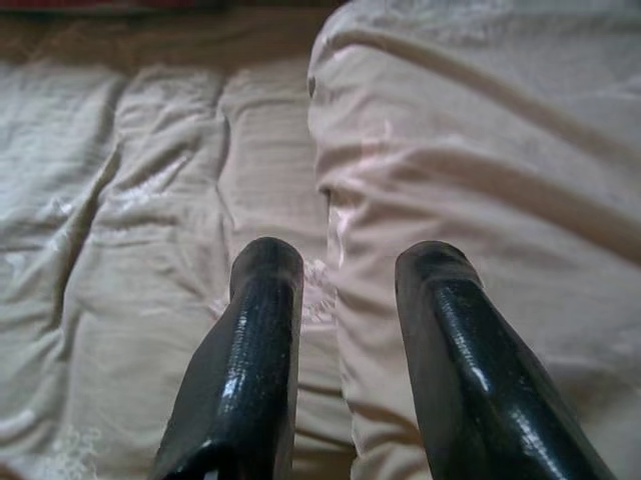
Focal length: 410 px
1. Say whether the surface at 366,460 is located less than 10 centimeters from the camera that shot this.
No.
